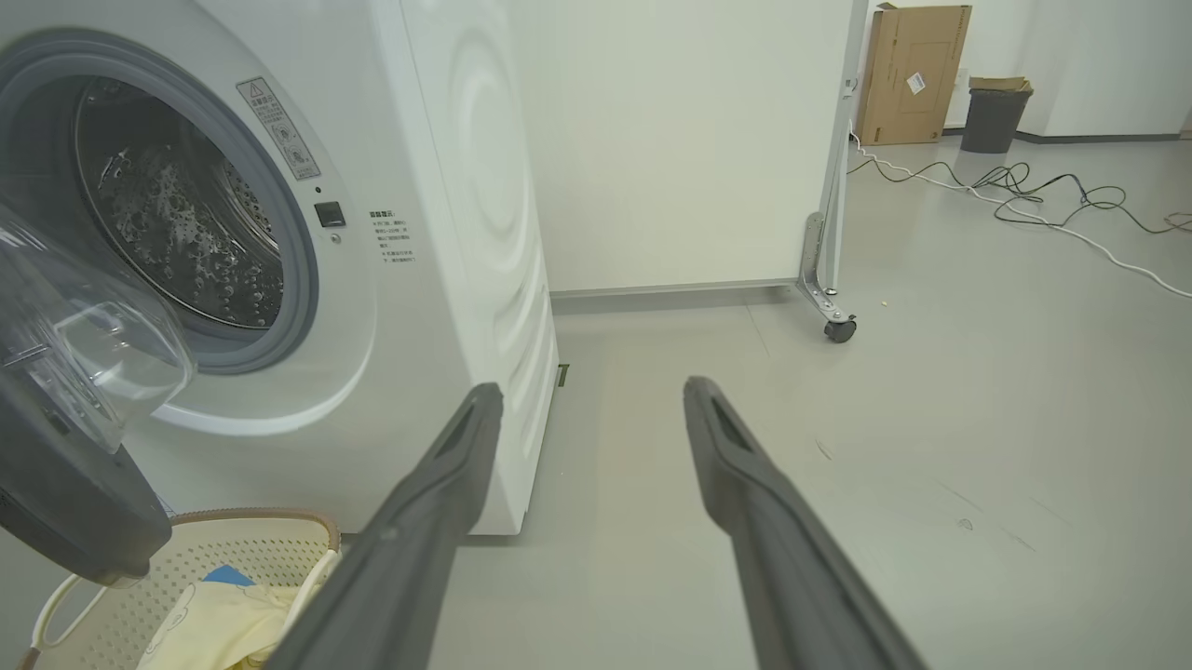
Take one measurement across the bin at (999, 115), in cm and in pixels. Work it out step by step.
Real span ~ 22.4 cm
Edges: (968, 111), (1019, 118)
Span in the image = sqrt((1019 - 968)**2 + (118 - 111)**2) = 51 px
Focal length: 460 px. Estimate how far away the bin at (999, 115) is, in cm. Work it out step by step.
Depth = focal length * real span / span in the image = 460 * 22.4 / 51 = 202.0 cm
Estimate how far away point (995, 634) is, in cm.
48.0
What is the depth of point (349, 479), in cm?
57.1
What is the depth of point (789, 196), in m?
0.99
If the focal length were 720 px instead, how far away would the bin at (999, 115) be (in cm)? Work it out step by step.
Depth = focal length * real span / span in the image = 720 * 22.4 / 51 = 316.2 cm
